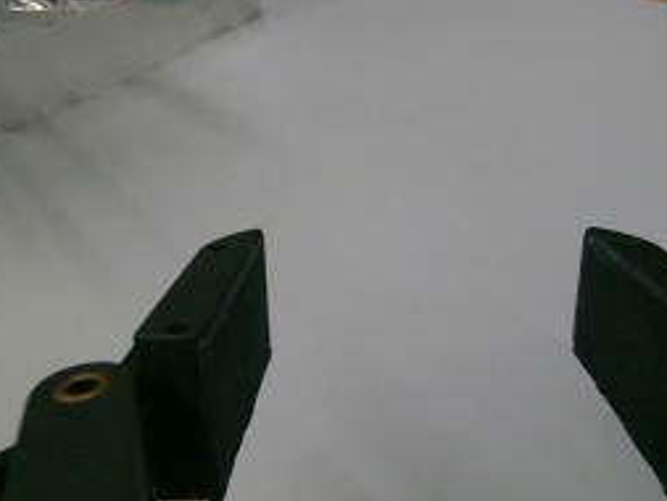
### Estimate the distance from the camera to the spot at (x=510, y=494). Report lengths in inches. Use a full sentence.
Judging by eye, the spot at (x=510, y=494) is 6.3 inches from the camera.

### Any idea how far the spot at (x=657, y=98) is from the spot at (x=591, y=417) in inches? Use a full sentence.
The actual distance between the spot at (x=657, y=98) and the spot at (x=591, y=417) is close to 7.3 inches.

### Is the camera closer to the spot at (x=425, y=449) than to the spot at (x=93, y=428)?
No.

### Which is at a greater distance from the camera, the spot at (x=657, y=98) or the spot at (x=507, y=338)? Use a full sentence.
From the camera's viewpoint, the farther of the spot at (x=657, y=98) and the spot at (x=507, y=338) is the spot at (x=657, y=98).

